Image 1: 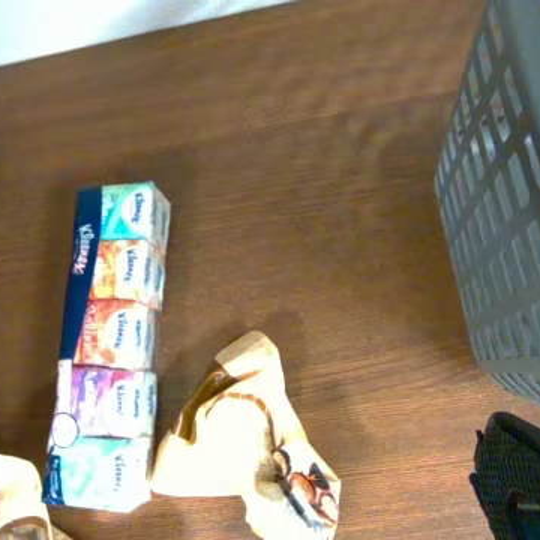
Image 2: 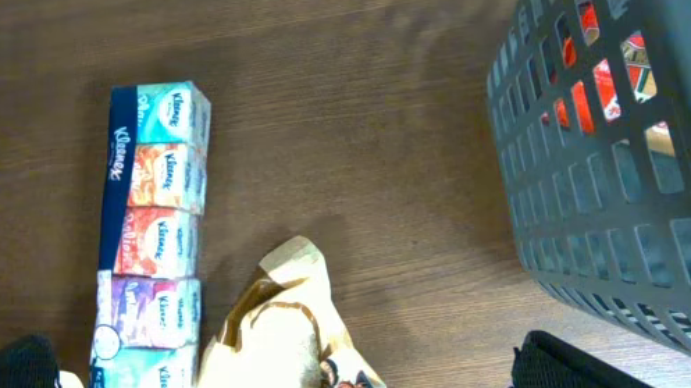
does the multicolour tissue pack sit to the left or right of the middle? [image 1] left
